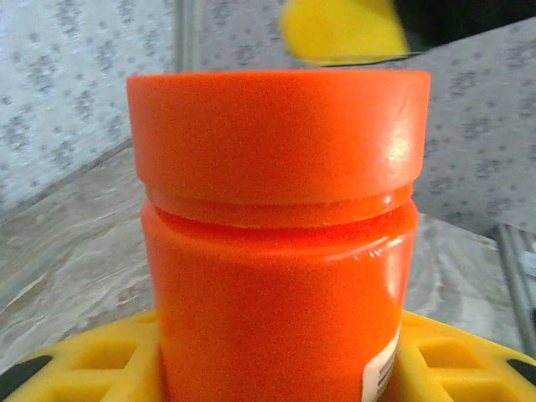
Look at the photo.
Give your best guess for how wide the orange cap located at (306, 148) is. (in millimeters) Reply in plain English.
To grasp the orange cap located at (306, 148), the gripper must open about 19 mm.
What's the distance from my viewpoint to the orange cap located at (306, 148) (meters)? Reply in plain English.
The depth of the orange cap located at (306, 148) is 0.04 m.
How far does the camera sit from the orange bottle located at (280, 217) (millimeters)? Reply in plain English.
The camera sees the orange bottle located at (280, 217) at a depth of 42 mm.
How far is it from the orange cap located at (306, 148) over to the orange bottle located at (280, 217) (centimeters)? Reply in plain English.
The orange cap located at (306, 148) and the orange bottle located at (280, 217) are 1 cm apart.
